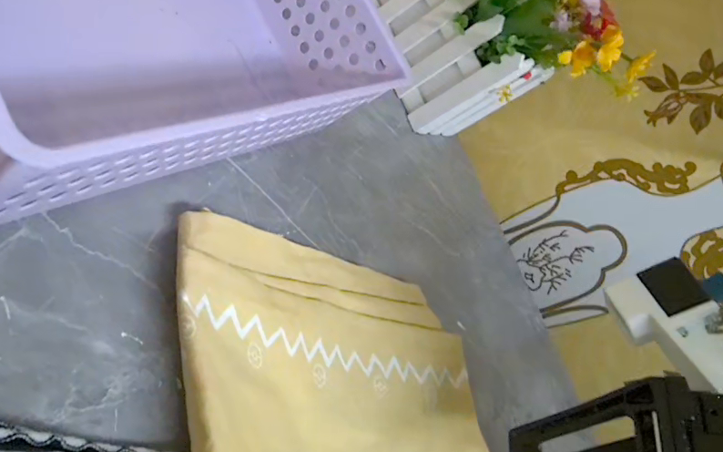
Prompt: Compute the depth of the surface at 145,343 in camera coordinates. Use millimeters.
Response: It's about 280 mm away.

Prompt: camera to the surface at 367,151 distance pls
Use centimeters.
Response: The depth is 53.9 cm.

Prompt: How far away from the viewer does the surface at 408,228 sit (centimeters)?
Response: The camera is 54.2 cm from the surface at 408,228.

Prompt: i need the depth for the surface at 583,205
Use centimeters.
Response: It's about 75.6 cm away.

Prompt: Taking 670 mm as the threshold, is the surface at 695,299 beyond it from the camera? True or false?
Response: False

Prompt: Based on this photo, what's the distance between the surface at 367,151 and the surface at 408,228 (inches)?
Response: Roughly 2.7 in in a straight line.

